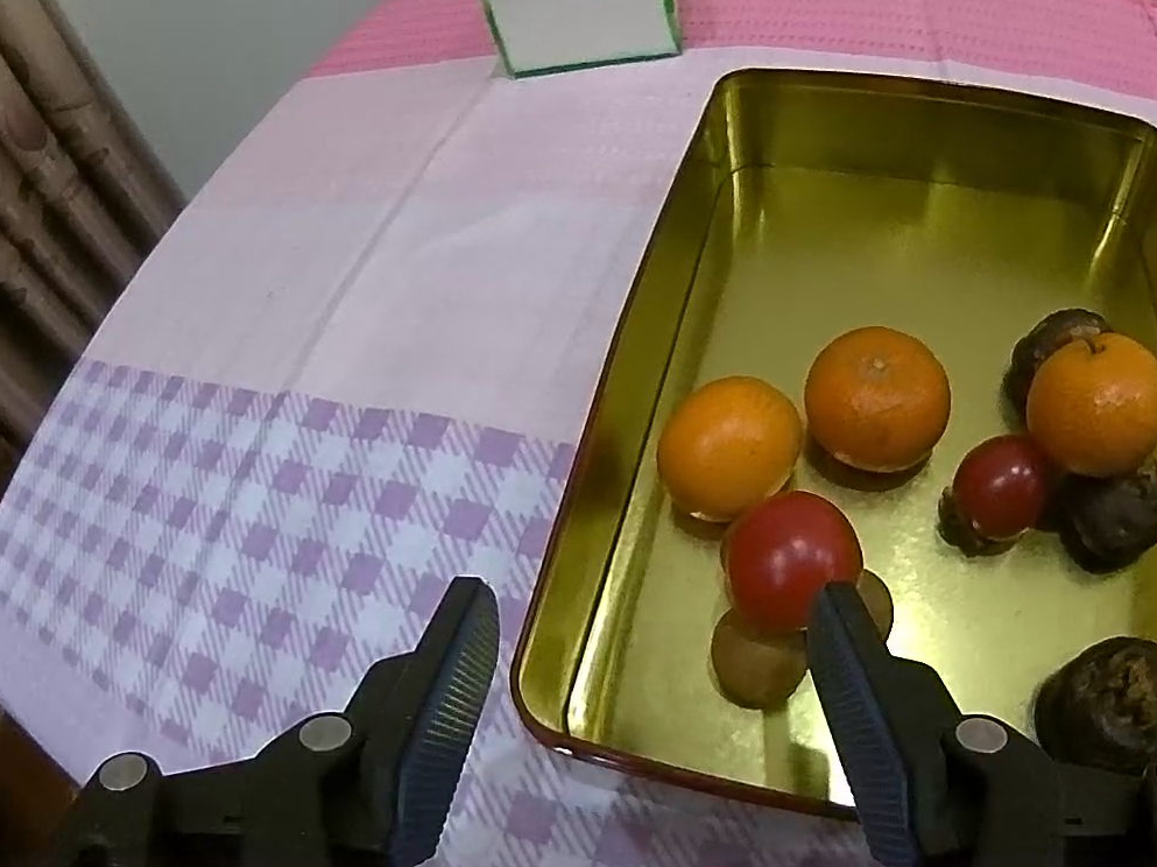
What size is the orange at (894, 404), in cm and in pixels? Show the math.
Actual size ≈ 4.1 cm
Edge pixels: (807, 376), (947, 422)
Apparent size = √((947 - 807)² + (422 - 376)²) = 147 px
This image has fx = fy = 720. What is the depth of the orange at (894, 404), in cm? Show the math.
Distance from the camera = focal length · actual size / apparent size = 720 · 4.1 / 147 = 20.1 cm
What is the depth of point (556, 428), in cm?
22.9
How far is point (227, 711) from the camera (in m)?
0.19
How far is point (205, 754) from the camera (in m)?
0.18
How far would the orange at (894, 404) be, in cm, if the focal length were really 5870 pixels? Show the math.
Distance from the camera = focal length · actual size / apparent size = 5870 · 4.1 / 147 = 163.7 cm
